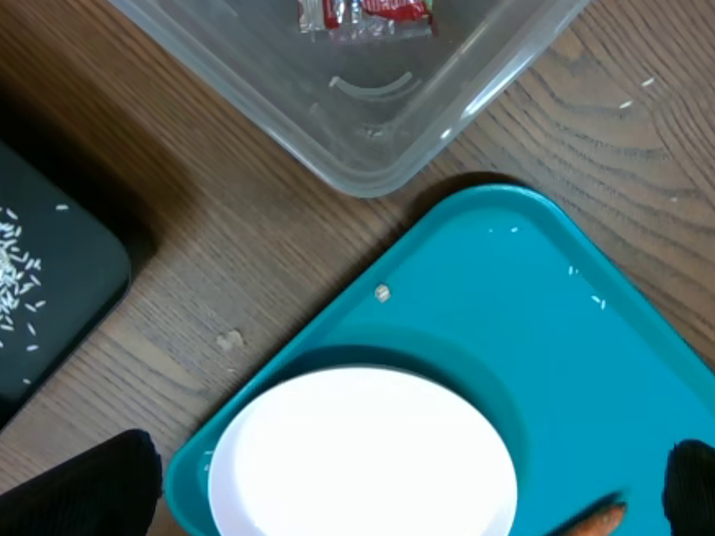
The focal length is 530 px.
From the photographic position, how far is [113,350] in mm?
328

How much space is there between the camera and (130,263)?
0.28 meters

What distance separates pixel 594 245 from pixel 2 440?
378 millimetres

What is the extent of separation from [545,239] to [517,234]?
0.052 feet

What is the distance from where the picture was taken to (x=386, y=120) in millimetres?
271

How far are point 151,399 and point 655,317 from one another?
30.3 cm

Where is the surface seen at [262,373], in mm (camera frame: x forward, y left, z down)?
(312, 54, 61)

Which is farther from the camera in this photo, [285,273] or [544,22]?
[285,273]

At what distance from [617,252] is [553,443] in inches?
5.06

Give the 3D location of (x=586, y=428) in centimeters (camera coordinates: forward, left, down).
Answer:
(32.0, -14.4, 10.2)

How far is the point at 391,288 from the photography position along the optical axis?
0.30m

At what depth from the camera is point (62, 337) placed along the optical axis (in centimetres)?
32.4

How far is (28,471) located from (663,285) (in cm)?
41.2

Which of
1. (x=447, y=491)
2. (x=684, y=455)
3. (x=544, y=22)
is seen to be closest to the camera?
(x=684, y=455)

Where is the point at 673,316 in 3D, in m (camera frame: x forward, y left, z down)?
(0.295, -0.187, 0.029)

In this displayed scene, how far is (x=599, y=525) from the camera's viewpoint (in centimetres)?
32.7

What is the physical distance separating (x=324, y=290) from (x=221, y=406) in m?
0.10

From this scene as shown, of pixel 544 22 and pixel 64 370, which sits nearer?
pixel 544 22

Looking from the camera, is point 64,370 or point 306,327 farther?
point 64,370

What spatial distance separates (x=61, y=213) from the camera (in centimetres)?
30.0

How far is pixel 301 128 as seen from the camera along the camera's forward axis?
0.27m

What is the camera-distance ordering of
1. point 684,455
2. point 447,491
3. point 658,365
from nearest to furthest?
point 684,455 < point 658,365 < point 447,491

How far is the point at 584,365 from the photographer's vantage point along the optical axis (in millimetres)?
306
